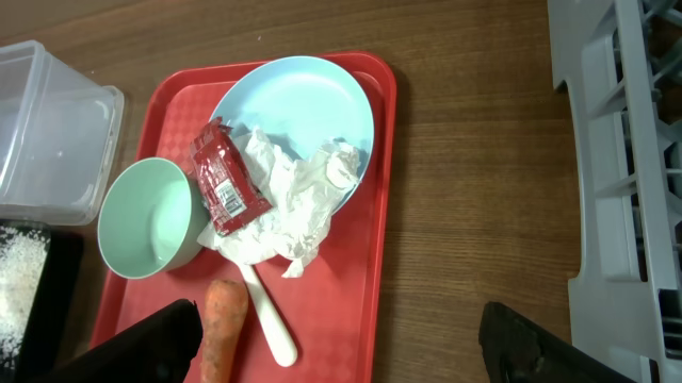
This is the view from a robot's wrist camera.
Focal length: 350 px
(1) Quick check: is the pale blue plate at x=299, y=97 left or right of the hand in the frame?
Solution: left
(2) Would you say the red wrapper sits to the left of the gripper? True or false?
Solution: True
(3) For the gripper to move toward the pale blue plate at x=299, y=97, is the correct image-space direction up or down?
Solution: up
(4) Tell me if the gripper is on the right or left side of the red tray at x=325, y=301 as shown in the photo.
Solution: right
(5) Vertically in the frame, which direction is the red tray at x=325, y=301 from the red wrapper: down or up?
Solution: down
